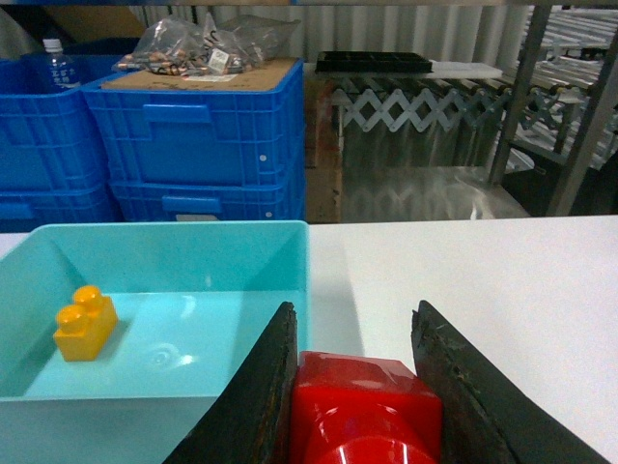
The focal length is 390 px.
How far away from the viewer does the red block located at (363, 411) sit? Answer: Approx. 2.9 inches
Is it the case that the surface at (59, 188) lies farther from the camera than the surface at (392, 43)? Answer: Nope
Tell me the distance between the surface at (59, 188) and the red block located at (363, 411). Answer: Approx. 28.8 inches
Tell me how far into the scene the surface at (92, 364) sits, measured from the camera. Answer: Approx. 15.6 inches
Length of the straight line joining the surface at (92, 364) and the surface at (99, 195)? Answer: Approx. 14.9 inches
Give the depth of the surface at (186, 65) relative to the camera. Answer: Approx. 30.5 inches
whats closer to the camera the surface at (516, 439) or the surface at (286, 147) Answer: The surface at (516, 439)
